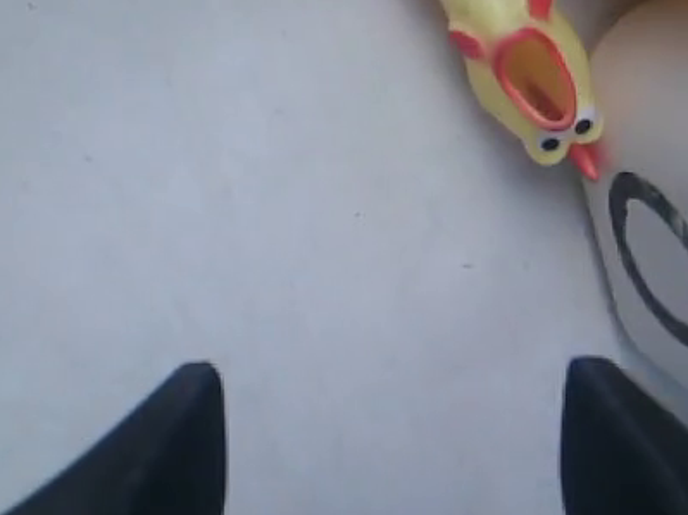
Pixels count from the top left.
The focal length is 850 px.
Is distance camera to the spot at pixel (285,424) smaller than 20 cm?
no

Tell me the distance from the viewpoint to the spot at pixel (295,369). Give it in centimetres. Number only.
30.6

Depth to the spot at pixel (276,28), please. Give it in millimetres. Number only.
271

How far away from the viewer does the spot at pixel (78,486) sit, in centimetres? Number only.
8.8

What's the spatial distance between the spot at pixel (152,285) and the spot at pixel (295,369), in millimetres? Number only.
60

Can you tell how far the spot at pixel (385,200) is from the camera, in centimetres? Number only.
29.9

